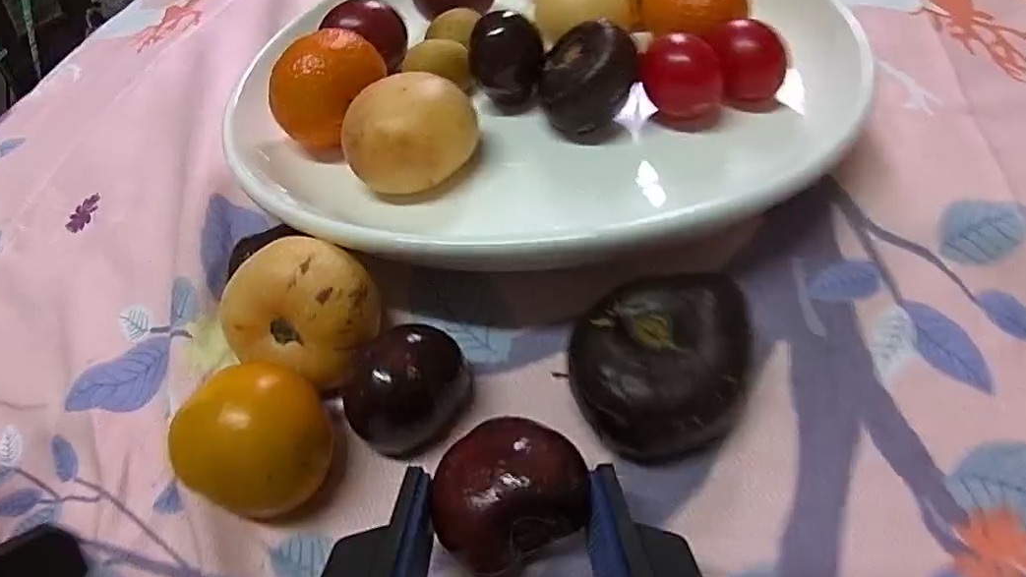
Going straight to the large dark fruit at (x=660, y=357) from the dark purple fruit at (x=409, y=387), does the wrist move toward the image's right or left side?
Right.
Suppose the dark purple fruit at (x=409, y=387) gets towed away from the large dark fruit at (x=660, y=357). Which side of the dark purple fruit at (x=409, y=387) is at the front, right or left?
Left.
